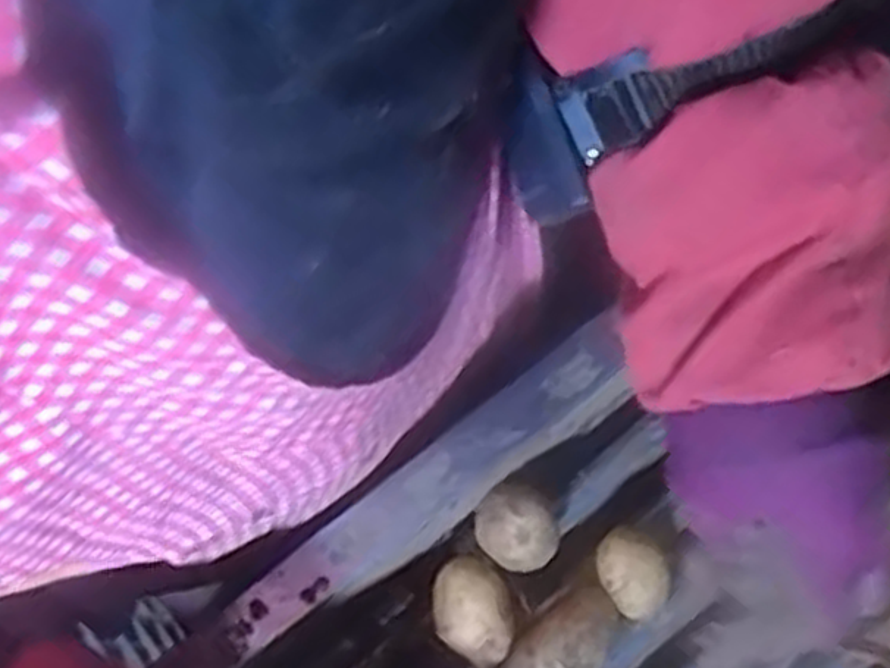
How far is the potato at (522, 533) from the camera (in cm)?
43.8
